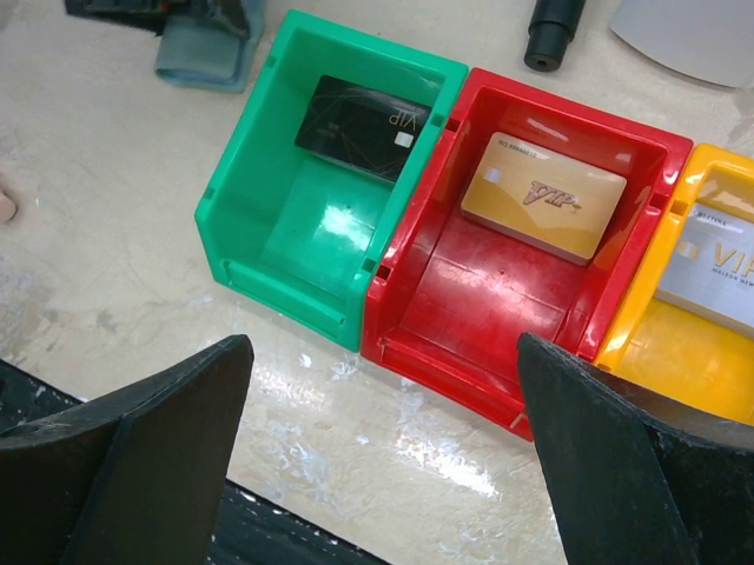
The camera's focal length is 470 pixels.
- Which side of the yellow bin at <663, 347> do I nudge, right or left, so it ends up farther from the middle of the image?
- Left.
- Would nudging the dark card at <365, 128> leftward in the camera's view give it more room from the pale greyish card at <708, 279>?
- Yes.
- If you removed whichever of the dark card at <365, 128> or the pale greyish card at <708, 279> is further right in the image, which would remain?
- The dark card.
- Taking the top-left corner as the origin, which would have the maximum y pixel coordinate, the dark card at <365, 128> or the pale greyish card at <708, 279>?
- The pale greyish card.
